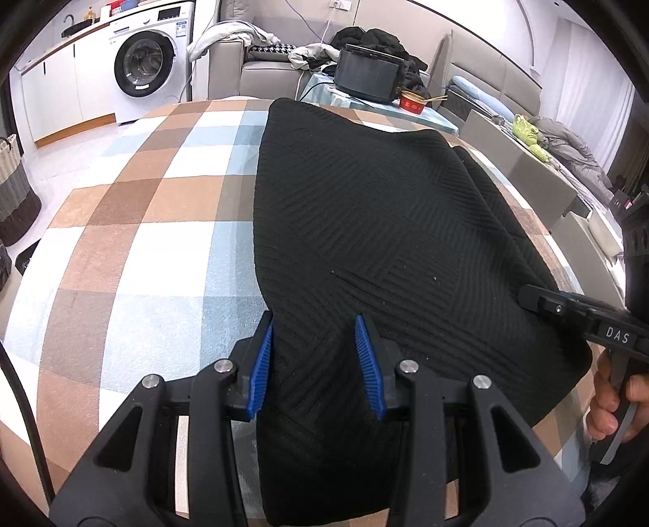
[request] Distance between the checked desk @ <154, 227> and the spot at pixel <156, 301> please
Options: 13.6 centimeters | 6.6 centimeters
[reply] 6.6 centimeters
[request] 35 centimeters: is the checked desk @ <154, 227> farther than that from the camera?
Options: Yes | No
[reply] No
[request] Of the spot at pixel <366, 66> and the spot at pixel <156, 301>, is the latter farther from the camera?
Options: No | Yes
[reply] No
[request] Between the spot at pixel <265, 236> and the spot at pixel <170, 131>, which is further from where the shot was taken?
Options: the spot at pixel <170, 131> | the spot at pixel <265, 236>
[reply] the spot at pixel <170, 131>
